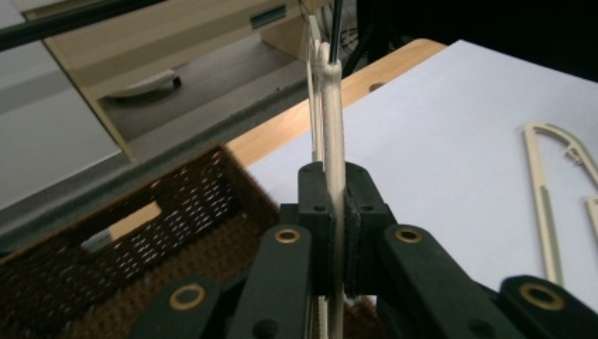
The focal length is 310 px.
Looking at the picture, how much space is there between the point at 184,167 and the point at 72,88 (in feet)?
3.678

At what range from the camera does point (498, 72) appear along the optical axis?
1.956ft

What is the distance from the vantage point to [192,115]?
1.628 meters

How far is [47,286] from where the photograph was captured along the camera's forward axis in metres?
0.302

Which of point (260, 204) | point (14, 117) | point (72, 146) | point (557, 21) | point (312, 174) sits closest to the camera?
point (312, 174)

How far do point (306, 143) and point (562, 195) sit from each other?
1.174 ft

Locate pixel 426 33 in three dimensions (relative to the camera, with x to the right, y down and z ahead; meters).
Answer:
(0.547, -0.586, 1.309)

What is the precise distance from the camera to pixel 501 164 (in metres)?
0.440

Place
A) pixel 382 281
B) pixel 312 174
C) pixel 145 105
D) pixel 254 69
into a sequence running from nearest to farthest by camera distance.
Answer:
pixel 382 281 < pixel 312 174 < pixel 145 105 < pixel 254 69

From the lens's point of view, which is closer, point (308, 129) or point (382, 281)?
point (382, 281)

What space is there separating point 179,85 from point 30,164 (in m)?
0.880

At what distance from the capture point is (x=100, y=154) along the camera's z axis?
52.48 inches

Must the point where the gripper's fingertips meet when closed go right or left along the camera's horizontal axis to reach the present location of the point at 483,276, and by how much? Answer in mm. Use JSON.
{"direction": "right", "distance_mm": 194}

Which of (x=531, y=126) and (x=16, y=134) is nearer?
(x=531, y=126)

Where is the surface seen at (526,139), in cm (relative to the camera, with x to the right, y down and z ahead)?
(34.5, -4.6, 46.0)

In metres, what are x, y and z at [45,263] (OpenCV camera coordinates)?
(-0.242, 0.089, 0.289)

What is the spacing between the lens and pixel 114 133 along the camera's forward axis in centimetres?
132.6

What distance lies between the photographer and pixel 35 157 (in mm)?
1185

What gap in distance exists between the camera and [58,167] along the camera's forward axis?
127.3 cm

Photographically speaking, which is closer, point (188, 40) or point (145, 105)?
point (188, 40)

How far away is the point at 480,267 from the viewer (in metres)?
0.343

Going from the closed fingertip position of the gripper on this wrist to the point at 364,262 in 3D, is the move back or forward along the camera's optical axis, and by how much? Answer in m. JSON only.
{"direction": "back", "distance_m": 0.032}

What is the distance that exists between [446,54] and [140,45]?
1.158 m

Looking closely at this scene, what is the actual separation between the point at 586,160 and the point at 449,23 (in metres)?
0.930

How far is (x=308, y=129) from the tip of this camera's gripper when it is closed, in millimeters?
451

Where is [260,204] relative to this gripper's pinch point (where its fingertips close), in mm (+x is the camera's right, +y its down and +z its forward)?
(-50, 28, 201)

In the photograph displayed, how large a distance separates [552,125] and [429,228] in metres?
0.278
